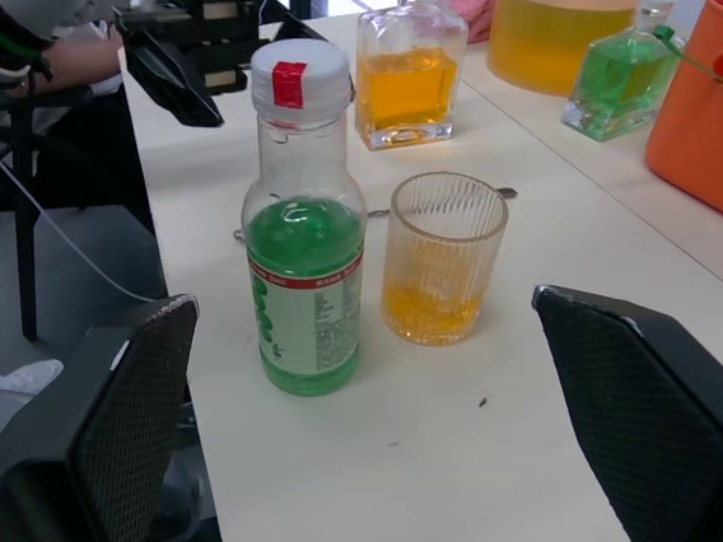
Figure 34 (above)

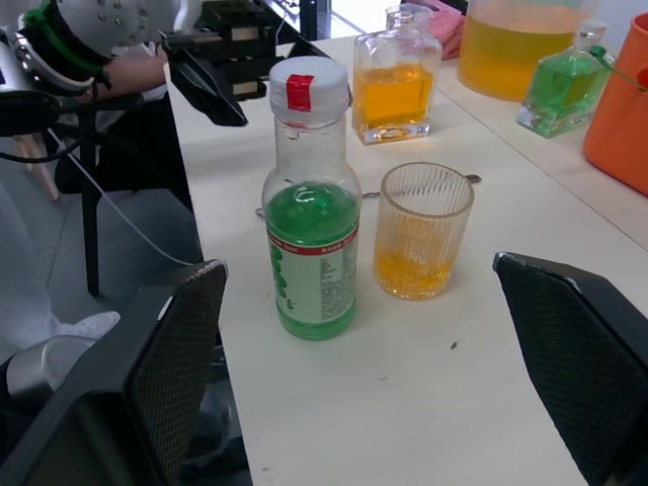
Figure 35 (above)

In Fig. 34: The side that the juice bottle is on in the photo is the right.
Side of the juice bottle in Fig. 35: right.
